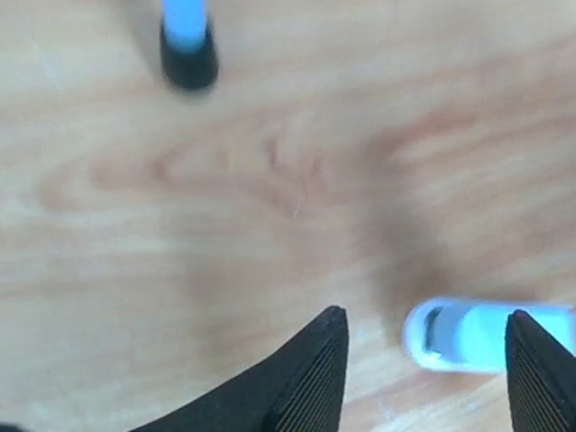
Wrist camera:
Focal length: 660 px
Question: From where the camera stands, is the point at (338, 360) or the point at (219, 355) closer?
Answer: point at (338, 360)

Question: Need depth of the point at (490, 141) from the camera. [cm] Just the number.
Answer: 27.4

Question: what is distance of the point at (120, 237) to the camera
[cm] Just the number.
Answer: 24.4

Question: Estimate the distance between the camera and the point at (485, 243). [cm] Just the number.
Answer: 26.7

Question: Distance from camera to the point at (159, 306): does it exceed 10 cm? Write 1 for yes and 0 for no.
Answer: 1

